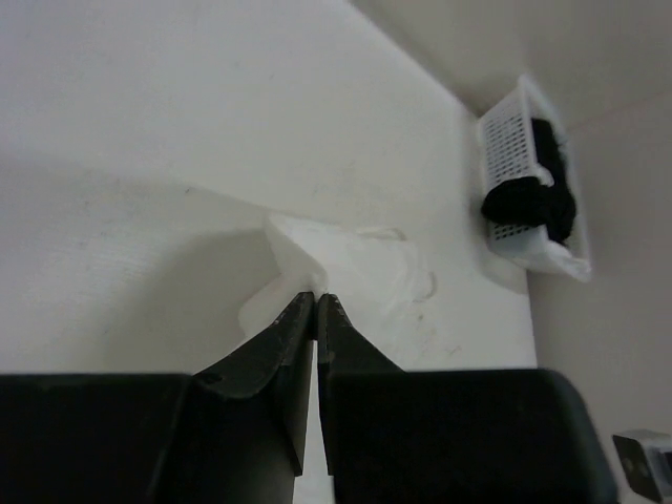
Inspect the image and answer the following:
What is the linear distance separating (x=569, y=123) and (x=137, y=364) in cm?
92.8

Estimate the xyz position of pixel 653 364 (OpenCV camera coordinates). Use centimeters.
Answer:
(55.2, 18.2, 68.7)

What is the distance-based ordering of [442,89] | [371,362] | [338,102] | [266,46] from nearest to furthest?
[371,362], [266,46], [338,102], [442,89]

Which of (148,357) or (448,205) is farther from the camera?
(448,205)

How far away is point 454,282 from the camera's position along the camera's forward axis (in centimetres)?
61.3

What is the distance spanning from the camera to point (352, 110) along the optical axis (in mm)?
524

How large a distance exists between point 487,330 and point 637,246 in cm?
34.9

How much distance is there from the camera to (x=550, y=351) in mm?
804

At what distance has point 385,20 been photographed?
2.027 ft

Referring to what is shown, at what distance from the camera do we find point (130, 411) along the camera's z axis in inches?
1.26

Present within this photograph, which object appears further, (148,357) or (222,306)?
(222,306)

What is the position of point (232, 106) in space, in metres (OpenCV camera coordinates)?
(-0.092, -0.145, 0.392)

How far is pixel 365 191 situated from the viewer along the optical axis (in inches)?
20.05

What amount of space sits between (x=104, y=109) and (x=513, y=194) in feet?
1.91

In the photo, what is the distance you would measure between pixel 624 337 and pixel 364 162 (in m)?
0.59

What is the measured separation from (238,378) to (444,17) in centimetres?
69.7

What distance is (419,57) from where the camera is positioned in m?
0.68

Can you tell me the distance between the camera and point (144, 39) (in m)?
0.34

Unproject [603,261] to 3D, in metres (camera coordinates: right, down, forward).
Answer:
(0.527, 0.008, 0.776)

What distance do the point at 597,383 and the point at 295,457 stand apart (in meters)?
0.83

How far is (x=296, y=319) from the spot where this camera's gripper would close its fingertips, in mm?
36

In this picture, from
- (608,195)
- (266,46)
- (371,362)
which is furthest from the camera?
(608,195)

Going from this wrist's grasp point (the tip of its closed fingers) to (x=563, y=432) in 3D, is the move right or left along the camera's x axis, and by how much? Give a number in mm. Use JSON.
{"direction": "right", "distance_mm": 23}

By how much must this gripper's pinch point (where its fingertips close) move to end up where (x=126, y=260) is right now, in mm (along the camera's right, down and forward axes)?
(-142, -14, 147)

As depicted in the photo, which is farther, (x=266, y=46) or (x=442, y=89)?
(x=442, y=89)

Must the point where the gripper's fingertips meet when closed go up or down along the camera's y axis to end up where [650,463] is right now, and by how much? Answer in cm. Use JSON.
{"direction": "down", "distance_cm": 12.6}

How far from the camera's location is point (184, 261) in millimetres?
327
